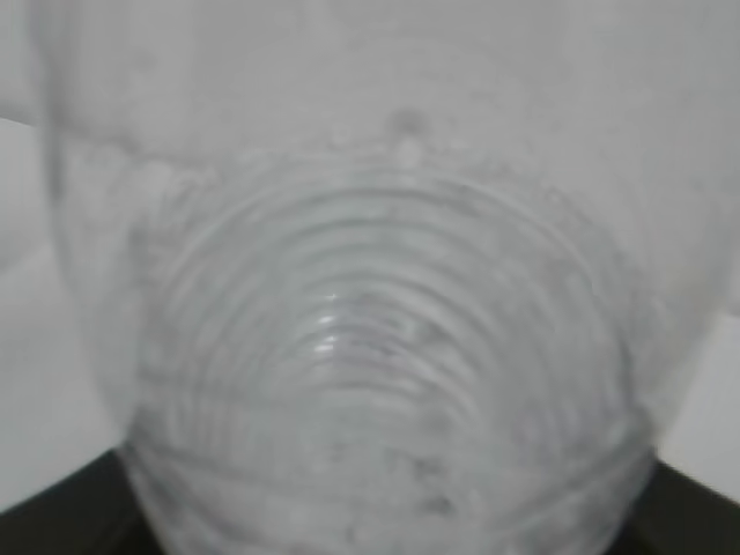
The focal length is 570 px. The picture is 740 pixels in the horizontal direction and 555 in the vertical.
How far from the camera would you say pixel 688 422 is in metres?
0.343

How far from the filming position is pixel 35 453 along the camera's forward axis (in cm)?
30.4

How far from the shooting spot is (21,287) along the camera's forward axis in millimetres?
407

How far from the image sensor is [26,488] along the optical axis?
0.287 m

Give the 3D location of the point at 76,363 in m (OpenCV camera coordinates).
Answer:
(-0.183, 0.066, 0.355)

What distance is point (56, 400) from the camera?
33.2 cm

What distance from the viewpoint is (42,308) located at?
1.286 feet

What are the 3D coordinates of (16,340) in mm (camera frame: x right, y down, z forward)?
(-228, 54, 367)

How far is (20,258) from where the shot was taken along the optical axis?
0.432 m

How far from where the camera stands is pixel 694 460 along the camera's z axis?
0.323 m

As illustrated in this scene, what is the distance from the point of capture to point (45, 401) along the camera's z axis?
0.331 meters
